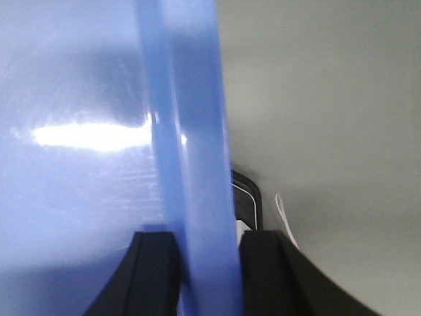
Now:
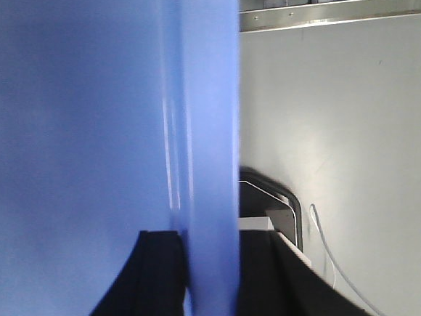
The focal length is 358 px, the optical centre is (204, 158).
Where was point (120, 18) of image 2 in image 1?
out of view
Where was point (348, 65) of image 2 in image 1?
[316, 58]
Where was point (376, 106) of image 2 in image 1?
[341, 98]
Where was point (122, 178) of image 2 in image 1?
hidden
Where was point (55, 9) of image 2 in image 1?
out of view
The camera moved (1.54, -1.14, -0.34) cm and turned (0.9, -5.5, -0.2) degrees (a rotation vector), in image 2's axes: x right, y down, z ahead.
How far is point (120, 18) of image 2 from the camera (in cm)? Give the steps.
In image 1: out of view, so can't triangulate
Estimated depth ~ 15.3 cm
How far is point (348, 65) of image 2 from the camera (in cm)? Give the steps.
In image 1: (316, 58)
Lens distortion: small
Without the rotation = (316, 58) rotated by (-0.9, 5.5, 0.2) degrees = (355, 61)
Disparity in x = 355 - 348 = 7 px, too small to triangulate
Estimated depth ~ 92.0 cm
